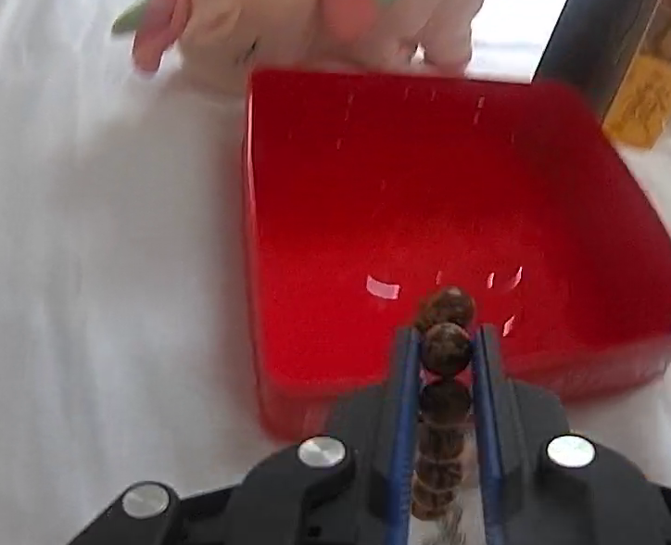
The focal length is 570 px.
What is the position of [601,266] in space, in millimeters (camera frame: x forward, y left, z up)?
(374, -188, 2)

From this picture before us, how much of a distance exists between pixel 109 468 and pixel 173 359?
0.071 meters

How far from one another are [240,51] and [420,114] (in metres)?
0.141

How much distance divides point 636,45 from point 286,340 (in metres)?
0.342

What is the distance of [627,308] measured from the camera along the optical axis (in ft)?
1.145

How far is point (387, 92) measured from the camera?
0.388m

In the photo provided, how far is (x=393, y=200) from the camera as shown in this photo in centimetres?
39.4

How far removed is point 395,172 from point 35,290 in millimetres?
263

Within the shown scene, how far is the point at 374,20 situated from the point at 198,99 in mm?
154

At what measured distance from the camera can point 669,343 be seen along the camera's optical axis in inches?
10.57

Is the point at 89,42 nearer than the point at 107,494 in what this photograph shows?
No

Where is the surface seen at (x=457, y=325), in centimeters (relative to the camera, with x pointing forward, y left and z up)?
(11.5, -2.5, -1.1)

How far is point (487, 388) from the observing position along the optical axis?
0.305 ft

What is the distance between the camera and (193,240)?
1.154 feet

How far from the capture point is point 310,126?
0.403 metres

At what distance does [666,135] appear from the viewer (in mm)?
502

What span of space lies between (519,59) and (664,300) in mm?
328

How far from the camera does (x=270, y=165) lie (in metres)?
0.398

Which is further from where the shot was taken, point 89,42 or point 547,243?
point 89,42

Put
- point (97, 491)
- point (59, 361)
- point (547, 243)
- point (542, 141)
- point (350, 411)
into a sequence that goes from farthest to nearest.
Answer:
point (542, 141), point (547, 243), point (59, 361), point (97, 491), point (350, 411)

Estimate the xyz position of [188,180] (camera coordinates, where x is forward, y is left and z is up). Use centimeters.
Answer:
(38.1, 10.2, 6.1)

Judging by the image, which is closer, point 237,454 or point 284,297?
point 237,454

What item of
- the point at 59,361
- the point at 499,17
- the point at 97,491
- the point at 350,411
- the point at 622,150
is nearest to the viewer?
the point at 350,411
